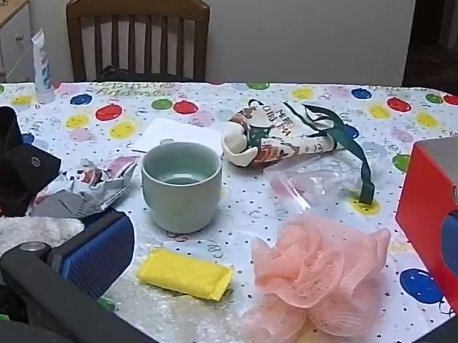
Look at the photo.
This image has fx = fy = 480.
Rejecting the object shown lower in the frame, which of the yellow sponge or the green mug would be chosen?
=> The green mug.
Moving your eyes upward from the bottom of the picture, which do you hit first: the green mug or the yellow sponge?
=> The yellow sponge.
